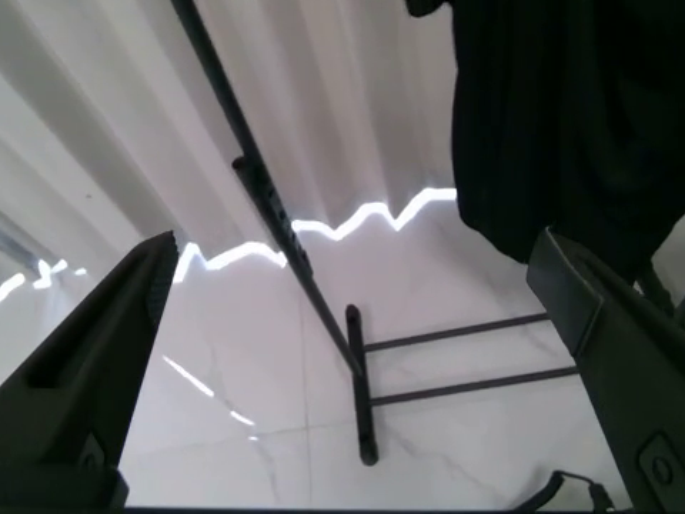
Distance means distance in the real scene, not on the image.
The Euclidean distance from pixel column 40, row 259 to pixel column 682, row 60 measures 1720 millimetres.
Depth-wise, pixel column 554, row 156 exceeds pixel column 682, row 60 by 197 millimetres.
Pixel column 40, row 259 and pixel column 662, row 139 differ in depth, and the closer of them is pixel column 662, row 139.
